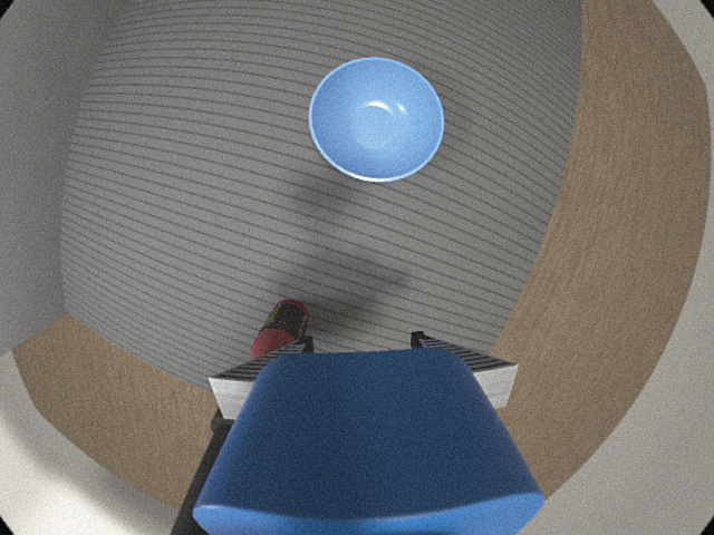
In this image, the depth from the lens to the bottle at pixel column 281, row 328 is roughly 0.27 m.
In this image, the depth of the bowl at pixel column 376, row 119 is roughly 0.28 m.
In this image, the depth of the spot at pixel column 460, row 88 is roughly 0.28 m.
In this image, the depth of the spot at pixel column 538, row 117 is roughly 0.29 m.
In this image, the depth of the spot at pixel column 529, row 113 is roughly 0.28 m.
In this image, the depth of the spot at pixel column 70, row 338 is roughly 1.38 m.
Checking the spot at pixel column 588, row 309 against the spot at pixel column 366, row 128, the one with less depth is the spot at pixel column 366, row 128.
